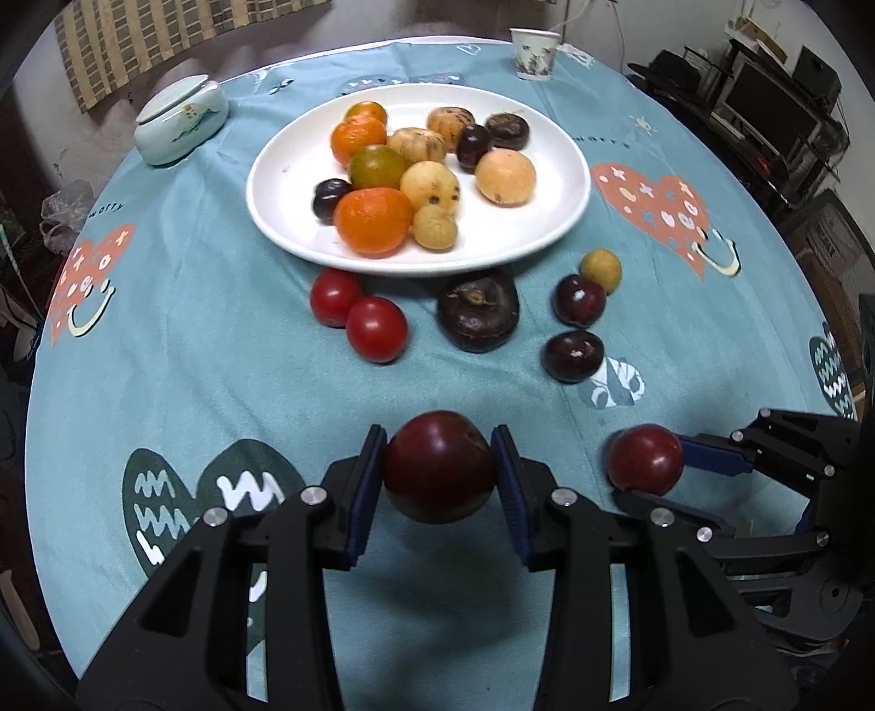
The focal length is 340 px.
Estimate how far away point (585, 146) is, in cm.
27.7
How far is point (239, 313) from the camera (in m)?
0.181
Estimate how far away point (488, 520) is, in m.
0.140
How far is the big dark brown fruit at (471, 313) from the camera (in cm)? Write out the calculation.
Actual span: about 4.3 cm
Opposite edges: (438, 320), (519, 304)
Apparent span = sqrt((519 - 438)^2 + (320 - 304)^2) = 83 px
Depth = focal length * actual span / apparent span = 340 * 4.3 / 83 = 17.6 cm
